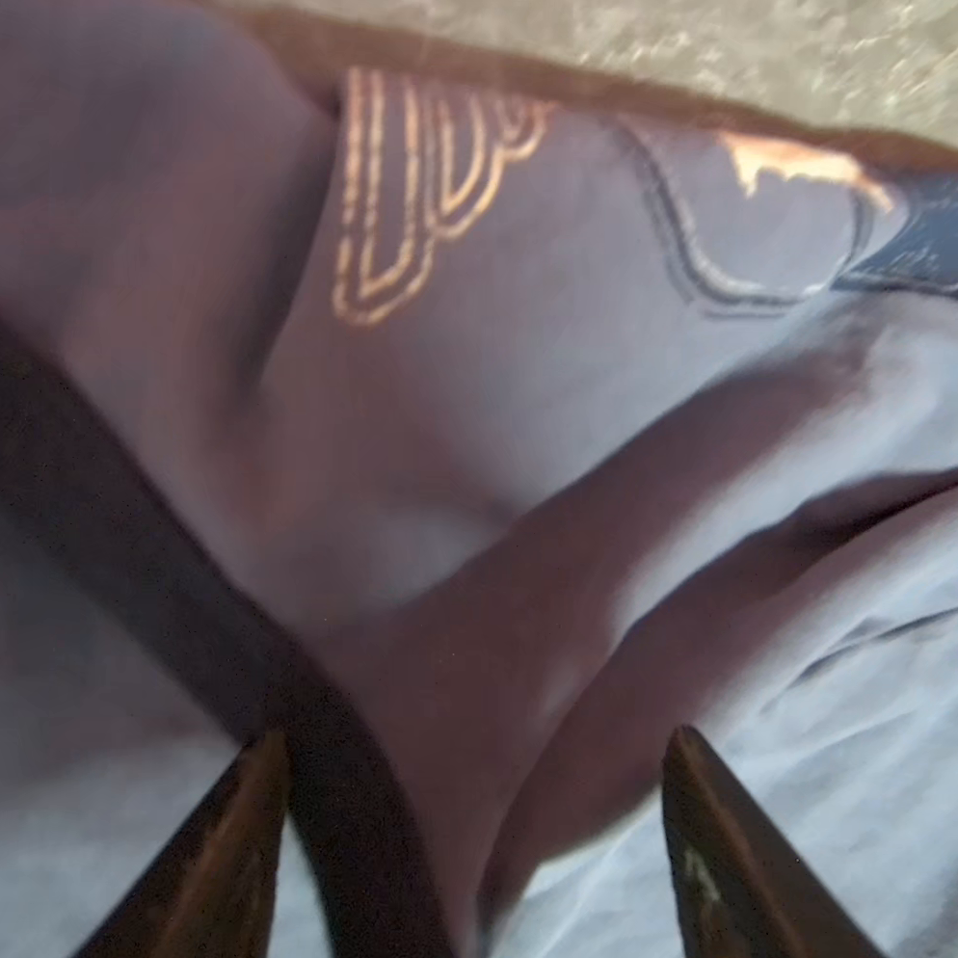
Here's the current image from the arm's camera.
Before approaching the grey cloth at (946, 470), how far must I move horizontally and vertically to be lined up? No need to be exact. right: 10 cm and up: 1 cm
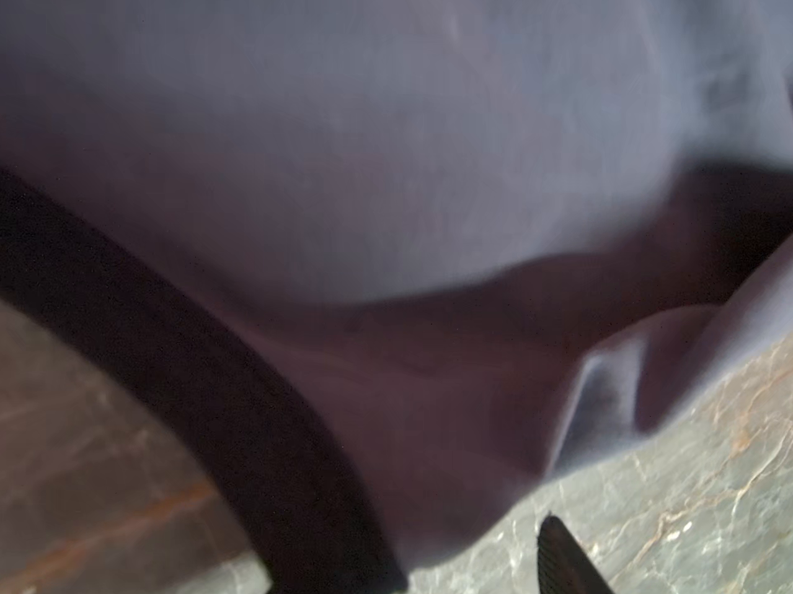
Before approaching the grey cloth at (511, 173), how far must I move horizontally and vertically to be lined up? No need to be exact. right: 2 cm and up: 7 cm
